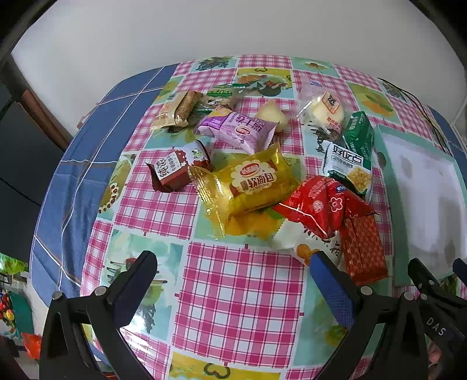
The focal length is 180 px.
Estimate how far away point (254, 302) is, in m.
0.151
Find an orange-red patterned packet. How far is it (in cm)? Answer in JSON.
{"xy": [364, 255], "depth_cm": 13.0}
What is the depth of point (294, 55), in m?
0.330
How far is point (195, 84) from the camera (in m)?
0.317
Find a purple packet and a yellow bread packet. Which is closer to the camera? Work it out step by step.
Purple packet: pixel (252, 135), depth ~ 19.6 cm
Yellow bread packet: pixel (260, 180), depth ~ 15.2 cm
Depths: 15.2 < 19.6
Answer: yellow bread packet
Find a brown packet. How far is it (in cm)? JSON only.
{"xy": [179, 104], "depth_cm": 23.9}
